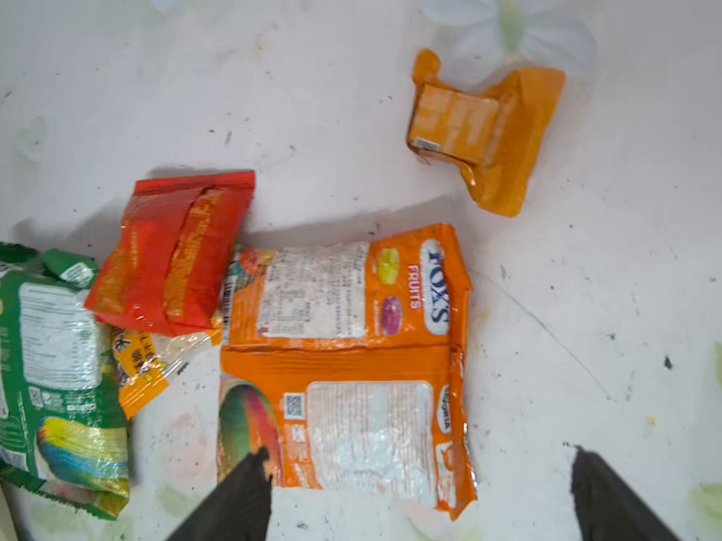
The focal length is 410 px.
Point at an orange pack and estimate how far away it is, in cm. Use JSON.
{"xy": [342, 371], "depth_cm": 20.3}
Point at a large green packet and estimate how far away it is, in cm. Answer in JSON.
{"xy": [58, 423], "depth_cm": 25.7}
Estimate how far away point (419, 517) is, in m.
0.224
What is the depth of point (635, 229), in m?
0.203
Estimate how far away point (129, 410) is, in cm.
25.5
